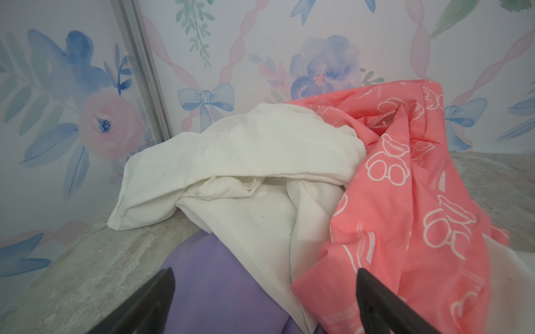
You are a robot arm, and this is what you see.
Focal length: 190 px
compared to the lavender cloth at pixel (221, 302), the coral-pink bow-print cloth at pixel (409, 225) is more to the right in this shot.
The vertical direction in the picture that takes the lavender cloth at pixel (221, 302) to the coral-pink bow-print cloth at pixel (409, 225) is up.
